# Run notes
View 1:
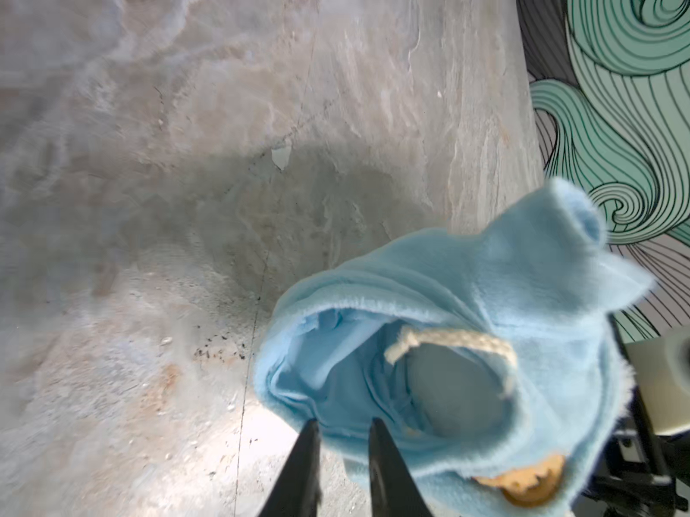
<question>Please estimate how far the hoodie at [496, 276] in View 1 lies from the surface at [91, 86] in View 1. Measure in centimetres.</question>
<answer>22.1</answer>
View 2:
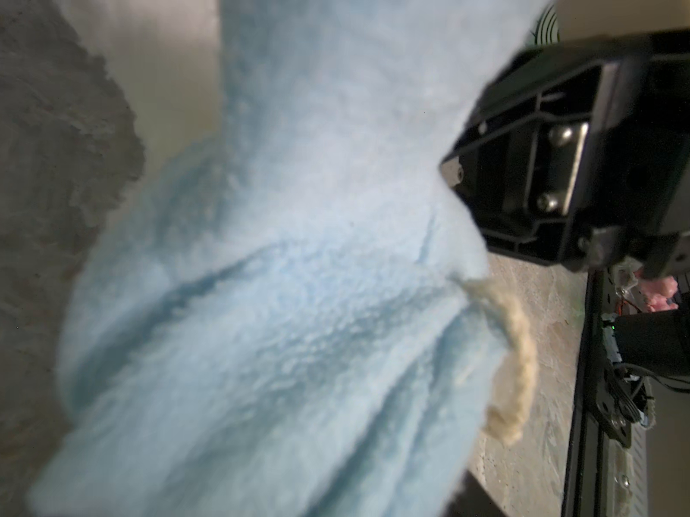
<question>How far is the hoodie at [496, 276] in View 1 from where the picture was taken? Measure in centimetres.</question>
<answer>10.2</answer>
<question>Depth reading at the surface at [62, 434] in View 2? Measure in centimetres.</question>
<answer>10.1</answer>
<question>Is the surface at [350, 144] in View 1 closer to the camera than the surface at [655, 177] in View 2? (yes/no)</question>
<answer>no</answer>
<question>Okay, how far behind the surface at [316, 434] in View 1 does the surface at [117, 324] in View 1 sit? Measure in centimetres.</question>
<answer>7.5</answer>
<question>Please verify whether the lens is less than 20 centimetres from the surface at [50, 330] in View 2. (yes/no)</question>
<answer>yes</answer>
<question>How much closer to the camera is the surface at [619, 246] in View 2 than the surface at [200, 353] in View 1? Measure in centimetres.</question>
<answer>8.4</answer>
